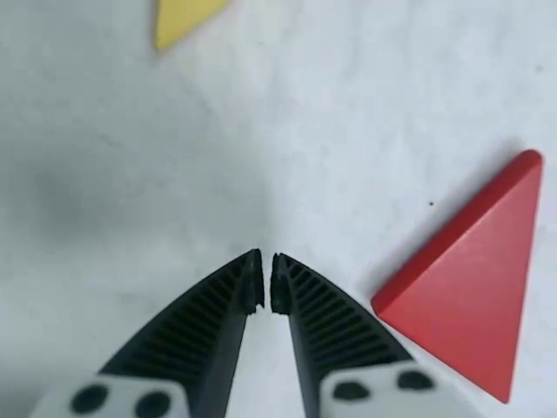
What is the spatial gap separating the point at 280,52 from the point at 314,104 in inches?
0.63

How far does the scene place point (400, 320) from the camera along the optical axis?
0.12 m

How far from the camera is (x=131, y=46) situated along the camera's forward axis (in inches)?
4.07

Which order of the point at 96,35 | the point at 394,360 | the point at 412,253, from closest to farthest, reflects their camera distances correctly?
the point at 394,360 < the point at 96,35 < the point at 412,253

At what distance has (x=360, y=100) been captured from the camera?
0.11 meters

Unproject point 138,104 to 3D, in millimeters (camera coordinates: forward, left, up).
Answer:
(109, 41, 29)

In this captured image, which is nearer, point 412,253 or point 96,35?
point 96,35

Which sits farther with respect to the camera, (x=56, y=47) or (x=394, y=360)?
(x=56, y=47)

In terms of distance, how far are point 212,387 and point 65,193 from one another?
7.6 centimetres

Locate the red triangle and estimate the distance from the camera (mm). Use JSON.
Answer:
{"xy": [474, 305], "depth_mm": 123}

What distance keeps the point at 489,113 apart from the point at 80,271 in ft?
0.44

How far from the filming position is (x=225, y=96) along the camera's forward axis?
4.22 inches

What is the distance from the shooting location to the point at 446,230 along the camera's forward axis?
0.387ft

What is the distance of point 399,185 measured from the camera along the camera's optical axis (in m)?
0.12

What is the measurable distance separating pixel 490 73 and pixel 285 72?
5.4cm

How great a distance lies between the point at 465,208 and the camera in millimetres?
116

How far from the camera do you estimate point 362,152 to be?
0.11 meters

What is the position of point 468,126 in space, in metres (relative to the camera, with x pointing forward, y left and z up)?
(0.108, -0.050, 0.023)
